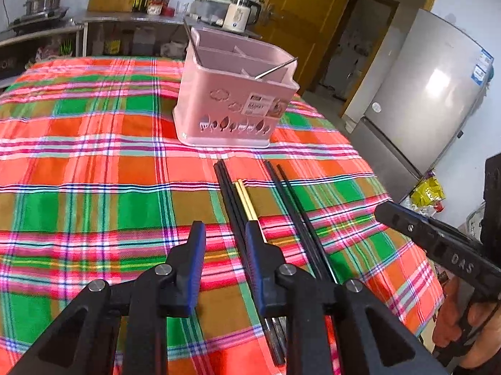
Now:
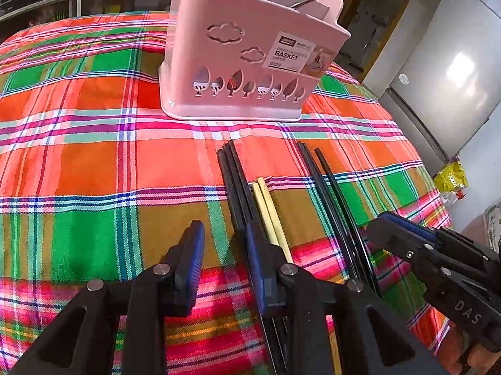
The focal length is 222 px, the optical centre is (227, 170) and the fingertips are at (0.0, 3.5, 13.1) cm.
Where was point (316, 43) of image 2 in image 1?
[275, 97]
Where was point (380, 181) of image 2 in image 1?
[328, 186]
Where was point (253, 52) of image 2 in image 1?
[235, 105]
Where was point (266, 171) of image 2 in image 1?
[243, 176]
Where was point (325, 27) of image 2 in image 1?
[279, 87]
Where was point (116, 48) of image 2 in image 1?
[141, 93]
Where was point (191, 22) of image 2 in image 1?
[200, 89]
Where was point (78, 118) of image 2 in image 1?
[125, 140]
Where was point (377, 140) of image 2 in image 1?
[329, 159]
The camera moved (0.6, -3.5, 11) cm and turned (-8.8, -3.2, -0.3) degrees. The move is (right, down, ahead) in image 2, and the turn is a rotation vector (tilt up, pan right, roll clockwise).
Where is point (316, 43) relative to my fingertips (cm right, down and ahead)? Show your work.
Same point in image 1: (275, 97)
Lens distortion: too large to triangulate
Depth ≈ 14.8 cm
Right of the camera ≈ 7.3 cm
Down from the camera ≈ -10.3 cm
From the fingertips = (right, down, depth) - fingertips = (7.3, -10.3, 14.8) - (0.0, 3.5, 13.1) = (7.3, -13.8, 1.7) cm
Between the fingers? no
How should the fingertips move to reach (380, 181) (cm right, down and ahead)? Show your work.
Same point in image 1: (328, 186)
Lens distortion: too large to triangulate
Depth ≈ 20.2 cm
Right of the camera ≈ 16.8 cm
Down from the camera ≈ 1.3 cm
From the fingertips = (right, down, depth) - fingertips = (16.8, 1.3, 20.2) - (0.0, 3.5, 13.1) = (16.8, -2.2, 7.1) cm
Between the fingers? no
